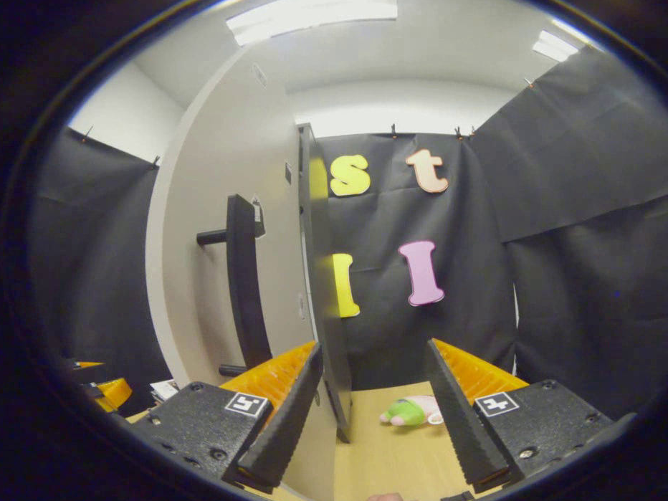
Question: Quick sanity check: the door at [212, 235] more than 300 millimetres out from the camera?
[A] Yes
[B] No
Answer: [B] No

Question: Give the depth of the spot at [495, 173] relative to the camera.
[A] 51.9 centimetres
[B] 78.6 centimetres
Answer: [B] 78.6 centimetres

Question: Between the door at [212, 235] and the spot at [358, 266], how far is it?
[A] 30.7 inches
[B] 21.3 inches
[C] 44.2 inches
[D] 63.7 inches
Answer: [A] 30.7 inches

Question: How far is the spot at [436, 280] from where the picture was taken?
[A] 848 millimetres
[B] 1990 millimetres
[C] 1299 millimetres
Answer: [A] 848 millimetres

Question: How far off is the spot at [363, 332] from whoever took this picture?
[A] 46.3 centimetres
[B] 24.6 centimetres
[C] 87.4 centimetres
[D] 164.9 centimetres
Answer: [C] 87.4 centimetres

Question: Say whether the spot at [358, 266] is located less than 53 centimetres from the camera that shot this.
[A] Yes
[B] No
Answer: [B] No

